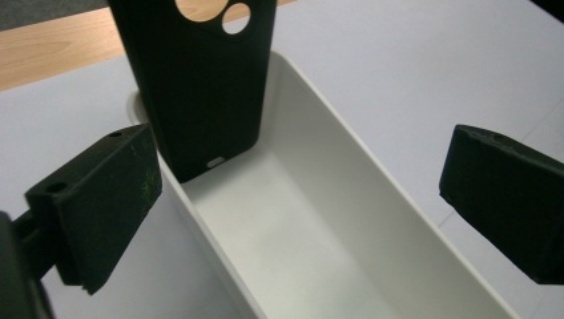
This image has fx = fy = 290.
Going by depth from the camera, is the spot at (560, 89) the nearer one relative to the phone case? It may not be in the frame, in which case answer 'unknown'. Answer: nope
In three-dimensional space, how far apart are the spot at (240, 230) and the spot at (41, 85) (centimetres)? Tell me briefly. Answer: 21.1 centimetres
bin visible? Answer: yep
